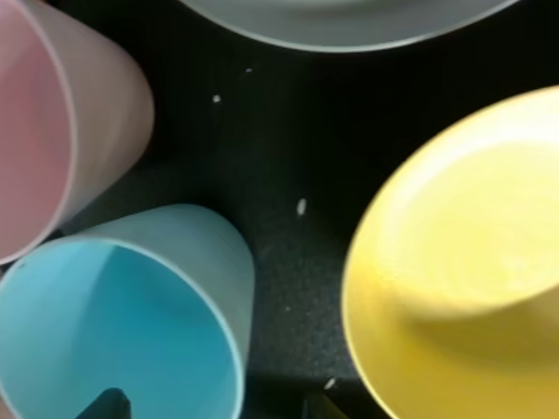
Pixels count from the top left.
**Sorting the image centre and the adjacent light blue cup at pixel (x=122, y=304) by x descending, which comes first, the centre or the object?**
the centre

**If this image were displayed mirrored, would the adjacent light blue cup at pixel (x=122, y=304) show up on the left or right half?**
right

